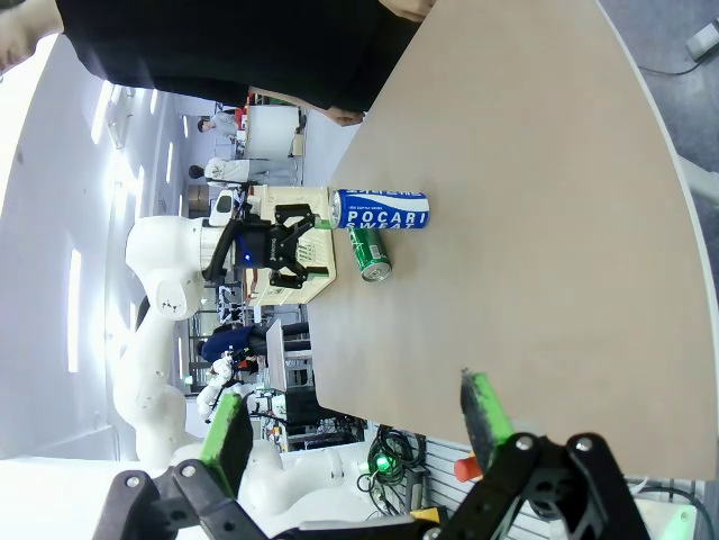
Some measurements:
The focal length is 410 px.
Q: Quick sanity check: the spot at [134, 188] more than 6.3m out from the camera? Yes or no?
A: no
